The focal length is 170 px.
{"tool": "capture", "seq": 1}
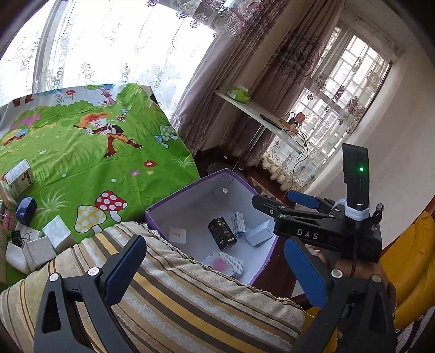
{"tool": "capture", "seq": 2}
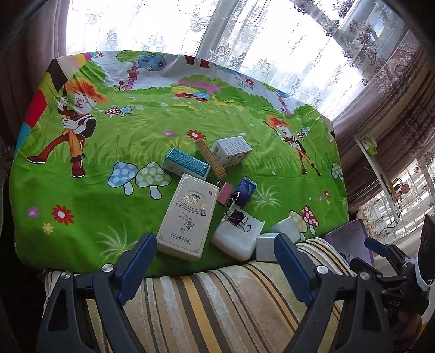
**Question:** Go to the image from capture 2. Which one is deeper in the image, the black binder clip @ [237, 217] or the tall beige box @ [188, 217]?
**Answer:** The black binder clip

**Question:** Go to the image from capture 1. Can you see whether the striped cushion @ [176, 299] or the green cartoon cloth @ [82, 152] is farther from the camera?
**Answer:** The green cartoon cloth

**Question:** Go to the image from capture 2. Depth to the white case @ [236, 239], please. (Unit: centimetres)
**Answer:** 22.2 cm

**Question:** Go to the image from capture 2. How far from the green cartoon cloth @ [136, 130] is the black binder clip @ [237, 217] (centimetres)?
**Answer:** 24.6 cm

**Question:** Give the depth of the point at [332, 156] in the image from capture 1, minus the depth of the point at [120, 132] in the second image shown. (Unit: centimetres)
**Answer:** 109.0 cm

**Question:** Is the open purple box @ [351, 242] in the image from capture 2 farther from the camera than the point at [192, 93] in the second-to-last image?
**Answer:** No

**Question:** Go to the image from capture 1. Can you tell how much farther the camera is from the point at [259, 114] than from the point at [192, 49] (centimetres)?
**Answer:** 25.9 cm

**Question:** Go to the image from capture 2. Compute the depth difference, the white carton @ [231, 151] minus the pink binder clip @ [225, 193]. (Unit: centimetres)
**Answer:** 4.1 cm

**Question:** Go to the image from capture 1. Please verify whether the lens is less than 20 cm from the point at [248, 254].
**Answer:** No

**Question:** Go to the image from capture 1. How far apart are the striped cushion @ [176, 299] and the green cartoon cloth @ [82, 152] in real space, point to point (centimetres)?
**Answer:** 38.8 cm

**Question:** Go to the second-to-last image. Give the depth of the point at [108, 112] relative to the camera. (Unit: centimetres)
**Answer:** 46.5 cm

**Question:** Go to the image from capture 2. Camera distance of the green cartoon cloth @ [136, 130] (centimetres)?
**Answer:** 28.9 cm

